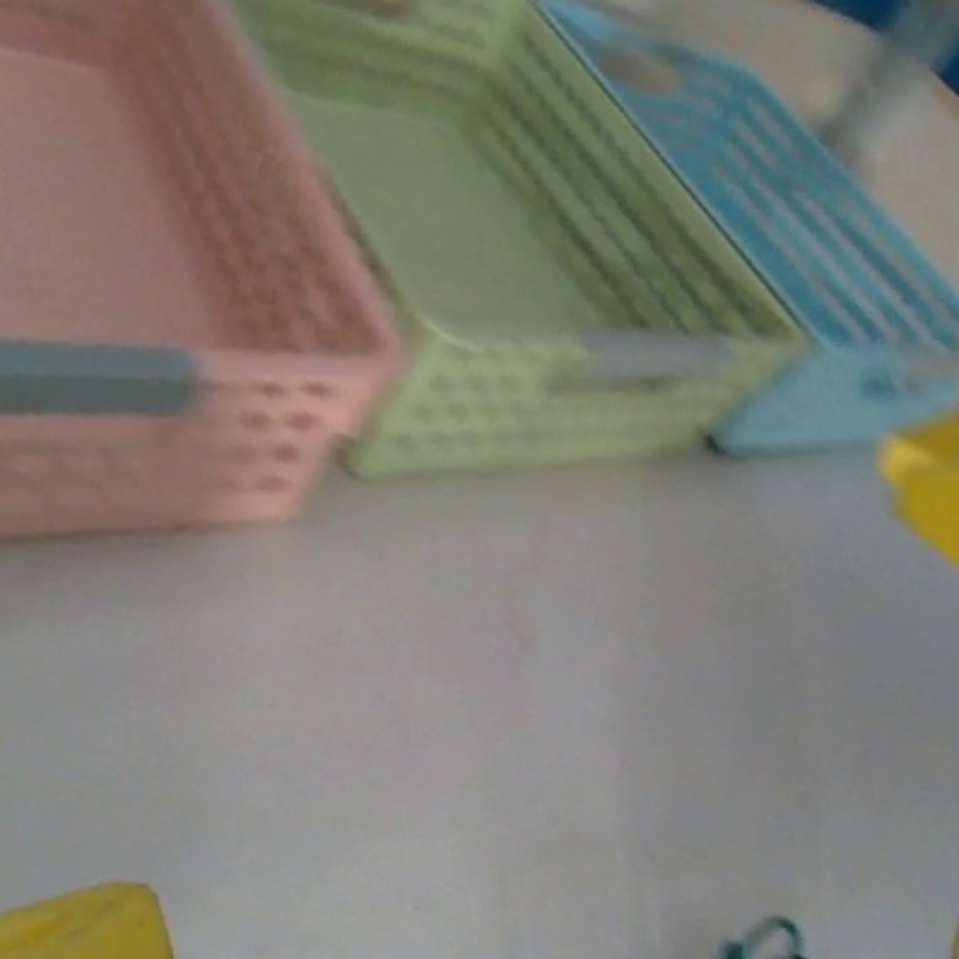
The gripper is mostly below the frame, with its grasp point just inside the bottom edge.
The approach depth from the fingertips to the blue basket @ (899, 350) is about 15.5 inches.
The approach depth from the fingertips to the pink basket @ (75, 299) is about 10.9 inches.
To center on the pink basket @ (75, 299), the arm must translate left.
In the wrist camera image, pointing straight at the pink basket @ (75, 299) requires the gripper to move up.
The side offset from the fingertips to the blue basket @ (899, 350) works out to 6.6 inches to the right.
